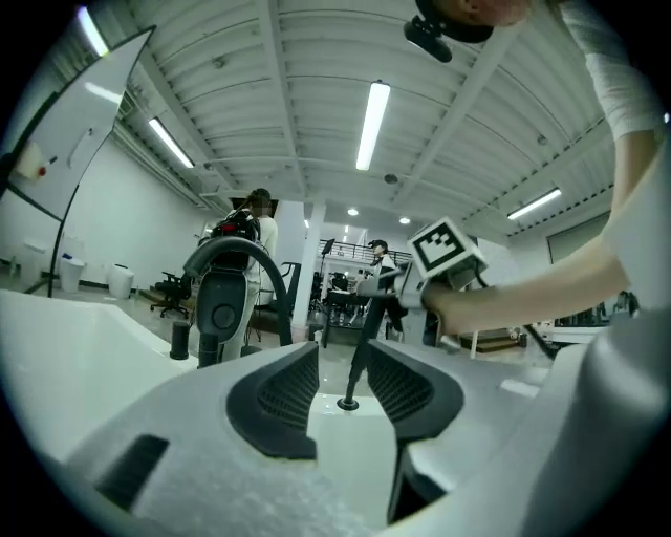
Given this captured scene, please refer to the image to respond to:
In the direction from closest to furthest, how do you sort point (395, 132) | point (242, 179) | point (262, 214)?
point (262, 214) → point (395, 132) → point (242, 179)

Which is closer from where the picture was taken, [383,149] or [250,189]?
[383,149]

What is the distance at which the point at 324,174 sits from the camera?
2.649 metres

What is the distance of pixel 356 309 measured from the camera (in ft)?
8.713

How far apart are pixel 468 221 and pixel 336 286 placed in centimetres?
377.3

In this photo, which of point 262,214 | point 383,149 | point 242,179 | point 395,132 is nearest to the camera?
point 262,214

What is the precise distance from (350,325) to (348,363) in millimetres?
667

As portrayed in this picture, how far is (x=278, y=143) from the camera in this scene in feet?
6.596

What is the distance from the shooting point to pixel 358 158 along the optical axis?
6.134 ft

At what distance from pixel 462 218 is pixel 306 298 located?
3928 millimetres

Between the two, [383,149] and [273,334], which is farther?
[273,334]

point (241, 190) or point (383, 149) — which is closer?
point (383, 149)

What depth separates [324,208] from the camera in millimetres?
2985

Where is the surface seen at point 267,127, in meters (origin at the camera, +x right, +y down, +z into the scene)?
(-1.017, -1.977, 1.719)

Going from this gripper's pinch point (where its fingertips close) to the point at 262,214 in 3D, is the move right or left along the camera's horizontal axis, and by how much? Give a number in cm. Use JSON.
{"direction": "left", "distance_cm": 61.8}

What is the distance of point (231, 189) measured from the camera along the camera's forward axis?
2884 mm

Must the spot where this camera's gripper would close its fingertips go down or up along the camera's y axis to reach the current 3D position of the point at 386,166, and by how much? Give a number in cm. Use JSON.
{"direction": "up", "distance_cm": 166.0}

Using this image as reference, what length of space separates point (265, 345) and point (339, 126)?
10.134 ft

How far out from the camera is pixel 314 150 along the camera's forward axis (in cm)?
213.7

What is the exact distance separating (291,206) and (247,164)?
1.284 m

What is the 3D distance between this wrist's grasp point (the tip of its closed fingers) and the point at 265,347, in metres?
2.224

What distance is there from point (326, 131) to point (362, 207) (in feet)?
5.460

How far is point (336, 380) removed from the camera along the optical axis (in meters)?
1.362

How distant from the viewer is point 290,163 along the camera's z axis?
2.419 meters

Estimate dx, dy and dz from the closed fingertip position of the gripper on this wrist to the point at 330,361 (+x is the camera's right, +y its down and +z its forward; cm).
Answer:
(-11.3, 113.3, 168.4)

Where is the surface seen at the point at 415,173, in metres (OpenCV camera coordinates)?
(1.191, -1.442, 2.133)

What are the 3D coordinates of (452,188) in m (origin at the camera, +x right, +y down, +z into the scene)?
(2.072, -1.425, 2.377)
